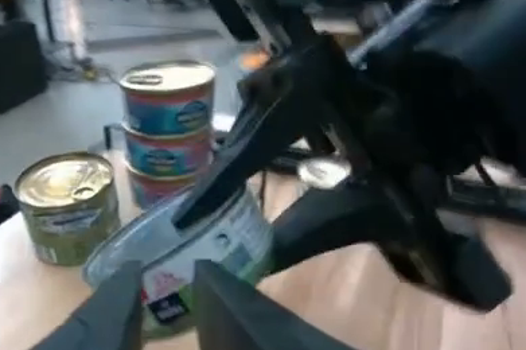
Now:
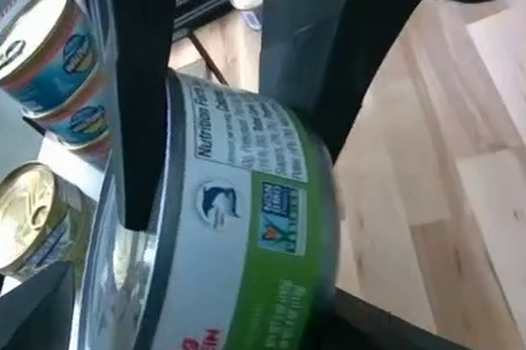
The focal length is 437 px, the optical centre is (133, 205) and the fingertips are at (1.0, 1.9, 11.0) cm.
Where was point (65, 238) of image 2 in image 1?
[88, 221]
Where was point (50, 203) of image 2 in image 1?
[97, 191]
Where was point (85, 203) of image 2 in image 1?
[115, 211]
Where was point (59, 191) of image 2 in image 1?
[109, 189]
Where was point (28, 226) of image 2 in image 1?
[70, 193]
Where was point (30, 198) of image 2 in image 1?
[83, 177]
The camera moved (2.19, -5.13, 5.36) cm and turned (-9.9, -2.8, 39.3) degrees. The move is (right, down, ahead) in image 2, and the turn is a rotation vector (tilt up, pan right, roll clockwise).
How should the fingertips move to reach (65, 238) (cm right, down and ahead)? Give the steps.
In image 1: (88, 221)
Lens distortion: small
Corrected for the turn = (88, 221) rotated by (9.9, 2.8, -39.3) degrees = (103, 169)
Disparity in y = 169 - 238 = -69 px
Pixels from centre = 169 - 205 = -36 px
Depth = (focal length * move down - pixels from centre * move ahead) / disparity = (437 * (-5.13) - (-36) * 5.36) / (-69) = (-2241.81 - (-192.96)) / (-69) = -2048.85 / (-69) = 29.7 cm
Right of the camera = (x - centre x) * depth / focal length = (65 - 133) * 29.7 / 437 = -4.6 cm
Down from the camera = (y - centre y) * depth / focal length = (238 - 205) * 29.7 / 437 = 2.2 cm
Offset = (right, down, depth) - fingertips = (-4.6, 2.2, 29.7) - (1.0, 1.9, 11.0) = (-5.6, 0.3, 18.7) cm
Would closing now pinch that exact spot? no
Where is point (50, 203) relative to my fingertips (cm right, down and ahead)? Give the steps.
In image 1: (97, 191)
Lens distortion: small
Corrected for the turn = (97, 191) rotated by (9.9, 2.8, -39.3) degrees = (91, 140)
Disparity in y = 140 - 203 = -63 px
Pixels from centre = 140 - 205 = -65 px
Depth = (focal length * move down - pixels from centre * move ahead) / disparity = (437 * (-5.13) - (-65) * 5.36) / (-63) = (-2241.81 - (-348.4)) / (-63) = -1893.41 / (-63) = 30.1 cm
Right of the camera = (x - centre x) * depth / focal length = (50 - 133) * 30.1 / 437 = -5.7 cm
Down from the camera = (y - centre y) * depth / focal length = (203 - 205) * 30.1 / 437 = -0.1 cm
Offset = (right, down, depth) - fingertips = (-5.7, -0.1, 30.1) - (1.0, 1.9, 11.0) = (-6.7, -2.0, 19.1) cm
Would closing now pinch that exact spot? no
